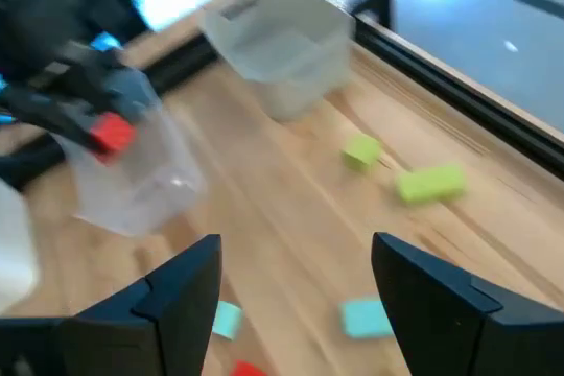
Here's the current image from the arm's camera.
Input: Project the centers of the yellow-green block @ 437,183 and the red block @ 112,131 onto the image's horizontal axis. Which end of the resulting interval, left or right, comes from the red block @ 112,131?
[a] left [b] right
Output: [a]
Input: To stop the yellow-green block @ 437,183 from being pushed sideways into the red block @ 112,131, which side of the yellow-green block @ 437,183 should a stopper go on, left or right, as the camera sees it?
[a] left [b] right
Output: [a]
